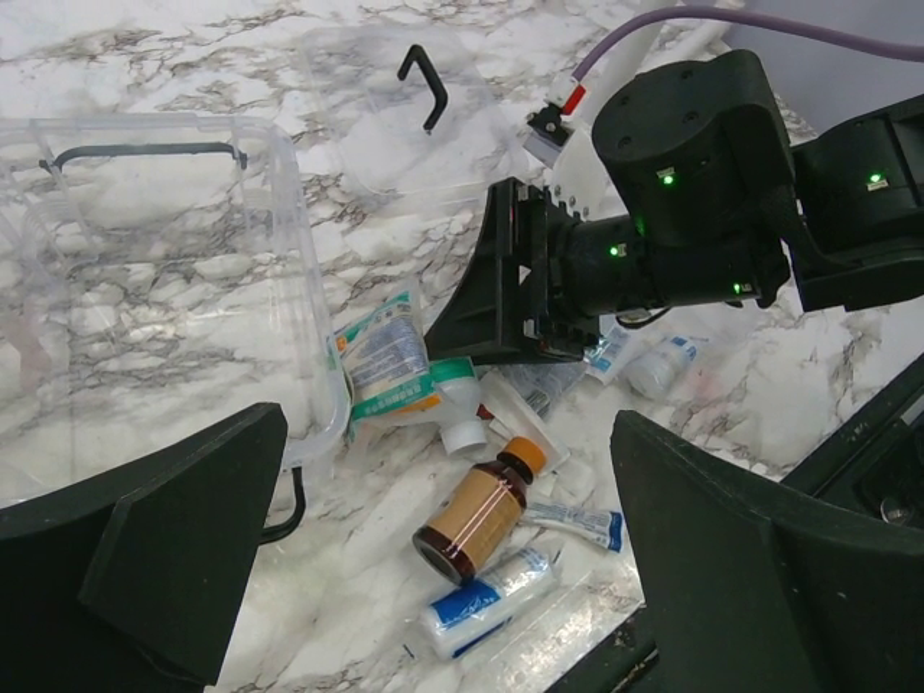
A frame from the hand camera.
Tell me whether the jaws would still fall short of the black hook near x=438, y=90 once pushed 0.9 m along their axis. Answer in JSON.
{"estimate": false}
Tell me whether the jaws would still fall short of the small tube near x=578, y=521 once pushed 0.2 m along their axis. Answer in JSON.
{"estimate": false}
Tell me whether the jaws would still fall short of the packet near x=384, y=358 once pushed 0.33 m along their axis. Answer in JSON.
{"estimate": false}
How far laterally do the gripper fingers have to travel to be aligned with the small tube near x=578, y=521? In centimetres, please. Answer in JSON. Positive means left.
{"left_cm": -8.4}
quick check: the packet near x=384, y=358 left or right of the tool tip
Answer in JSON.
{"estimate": "left"}
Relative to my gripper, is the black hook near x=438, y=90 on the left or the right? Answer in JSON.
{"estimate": "left"}
